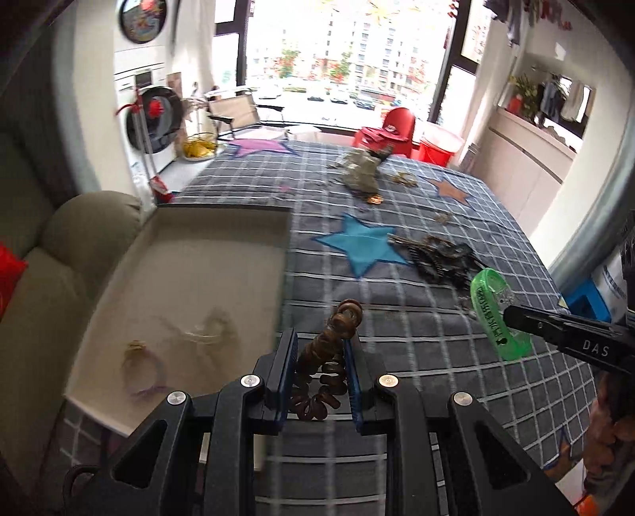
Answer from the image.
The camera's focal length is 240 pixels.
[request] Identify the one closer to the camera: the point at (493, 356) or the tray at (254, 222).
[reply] the point at (493, 356)
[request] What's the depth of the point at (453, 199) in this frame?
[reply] 0.483 m
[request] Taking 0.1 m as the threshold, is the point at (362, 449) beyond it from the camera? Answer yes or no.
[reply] yes
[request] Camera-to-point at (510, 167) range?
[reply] 1.349 m
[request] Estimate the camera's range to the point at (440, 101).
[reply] 1.614 m
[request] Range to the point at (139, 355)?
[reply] 0.185 m
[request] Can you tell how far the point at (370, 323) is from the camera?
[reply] 0.252 m
